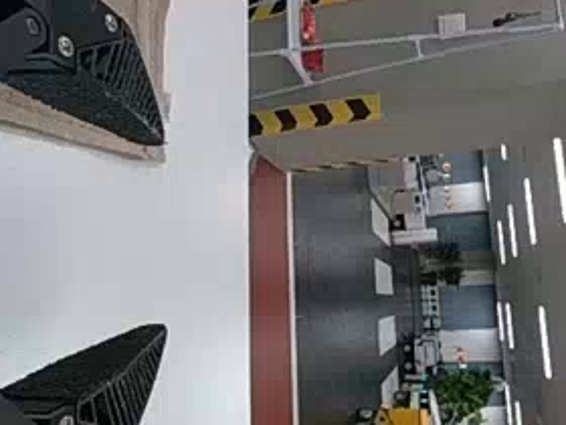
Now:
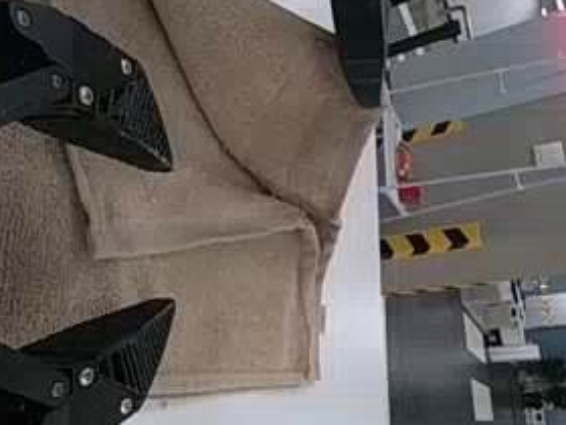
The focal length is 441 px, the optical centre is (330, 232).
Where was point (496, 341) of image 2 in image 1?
[400, 225]
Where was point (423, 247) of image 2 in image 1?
[326, 118]
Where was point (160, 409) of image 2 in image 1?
out of view
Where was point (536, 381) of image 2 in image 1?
[433, 262]
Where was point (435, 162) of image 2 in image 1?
[341, 29]
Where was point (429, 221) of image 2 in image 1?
[332, 91]
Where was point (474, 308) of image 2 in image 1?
[381, 195]
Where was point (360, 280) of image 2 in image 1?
[223, 77]
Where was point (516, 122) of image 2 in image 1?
out of view
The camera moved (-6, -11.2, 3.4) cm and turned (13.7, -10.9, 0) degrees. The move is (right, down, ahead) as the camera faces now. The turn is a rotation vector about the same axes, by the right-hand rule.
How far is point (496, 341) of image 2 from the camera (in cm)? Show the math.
In image 1: (400, 225)
Lens distortion: small
Corrected for the turn = (400, 225) rotated by (-13.7, 10.9, 0) degrees = (493, 335)
Parallax in y = 335 - 341 = -6 px, too small to triangulate
Depth by eye ≈ 854.9 cm
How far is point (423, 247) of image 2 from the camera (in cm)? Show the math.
In image 1: (326, 118)
Lens distortion: small
Corrected for the turn = (326, 118) rotated by (-13.7, 10.9, 0) degrees = (410, 225)
Parallax in y = 225 - 247 = -22 px
Pixels from centre = 225 - 232 = -7 px
Depth = (focal length × move down - pixels from centre × move ahead) / parallax = (441 × (-11.2) - (-7) × 3.4) / (-22) = (-4939.2 - (-23.8)) / (-22) = -4915.4 / (-22) = 223.4 cm
